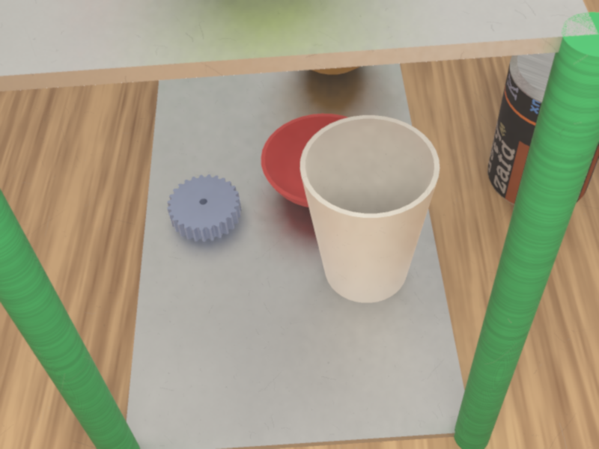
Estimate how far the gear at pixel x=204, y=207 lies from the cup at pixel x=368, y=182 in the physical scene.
124 mm.
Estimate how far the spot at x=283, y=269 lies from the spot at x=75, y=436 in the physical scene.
173 mm.
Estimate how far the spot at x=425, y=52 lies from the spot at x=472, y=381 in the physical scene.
220 mm.
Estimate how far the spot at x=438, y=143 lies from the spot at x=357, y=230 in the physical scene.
202 mm.
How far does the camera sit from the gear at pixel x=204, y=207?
557 mm.
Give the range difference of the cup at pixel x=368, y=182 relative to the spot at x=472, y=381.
112 mm.
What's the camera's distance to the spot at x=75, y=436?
473 mm.
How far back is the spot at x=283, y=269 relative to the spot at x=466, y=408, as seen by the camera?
116 mm.
